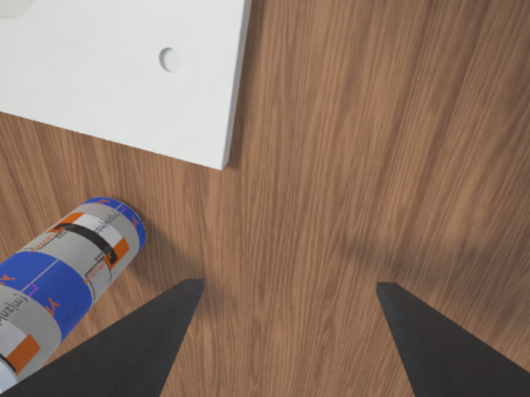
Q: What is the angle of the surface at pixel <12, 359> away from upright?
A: 0°
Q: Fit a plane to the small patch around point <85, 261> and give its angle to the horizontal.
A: 90°
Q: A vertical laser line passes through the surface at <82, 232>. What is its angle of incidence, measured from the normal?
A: 90°
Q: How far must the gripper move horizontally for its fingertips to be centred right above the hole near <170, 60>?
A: 10.5 cm
